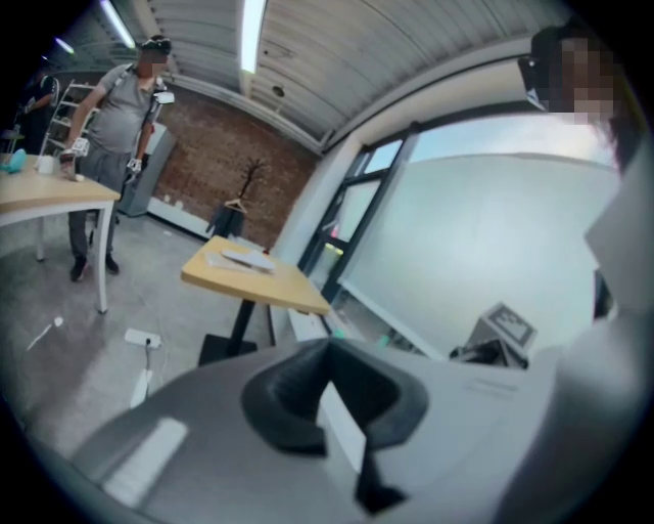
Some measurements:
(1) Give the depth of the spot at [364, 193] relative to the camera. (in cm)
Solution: 172.3 centimeters
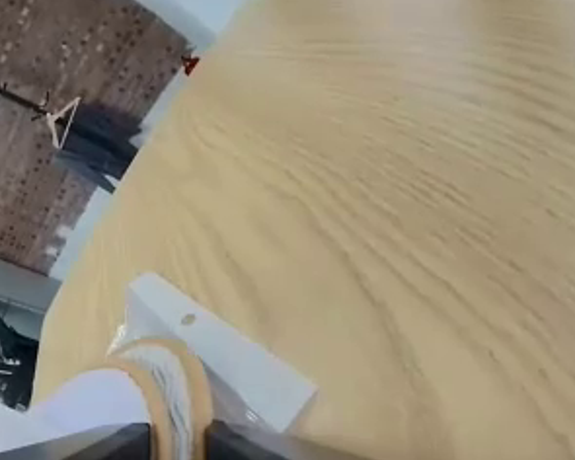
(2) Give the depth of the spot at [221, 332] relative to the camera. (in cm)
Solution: 12.5 centimeters
